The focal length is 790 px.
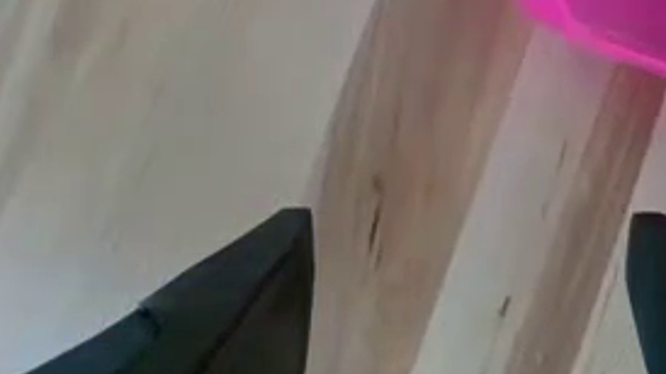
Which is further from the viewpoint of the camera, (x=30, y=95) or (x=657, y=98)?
(x=657, y=98)

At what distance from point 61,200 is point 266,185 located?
0.05m

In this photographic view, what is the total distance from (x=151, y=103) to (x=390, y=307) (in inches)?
3.21

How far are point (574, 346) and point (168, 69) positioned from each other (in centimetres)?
13.5

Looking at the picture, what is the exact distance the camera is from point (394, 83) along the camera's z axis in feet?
0.69

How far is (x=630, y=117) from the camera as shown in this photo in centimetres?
22.0

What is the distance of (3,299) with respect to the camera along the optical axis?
201mm

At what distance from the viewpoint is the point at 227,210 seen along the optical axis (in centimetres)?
20.7

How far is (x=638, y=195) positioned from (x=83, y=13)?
158 millimetres

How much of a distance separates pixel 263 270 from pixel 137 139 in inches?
4.94

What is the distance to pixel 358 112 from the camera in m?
0.21

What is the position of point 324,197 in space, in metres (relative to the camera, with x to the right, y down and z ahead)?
(-0.002, 0.002, 0.210)

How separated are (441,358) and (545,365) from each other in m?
0.03

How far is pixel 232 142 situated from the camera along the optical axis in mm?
205

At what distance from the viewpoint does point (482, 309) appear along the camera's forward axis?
8.57 inches

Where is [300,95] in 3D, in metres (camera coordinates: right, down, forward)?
(-0.008, -0.024, 0.207)

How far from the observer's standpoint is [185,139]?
0.669 feet

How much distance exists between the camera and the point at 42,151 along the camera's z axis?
200 millimetres

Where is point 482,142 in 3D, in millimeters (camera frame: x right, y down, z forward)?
(42, -13, 214)
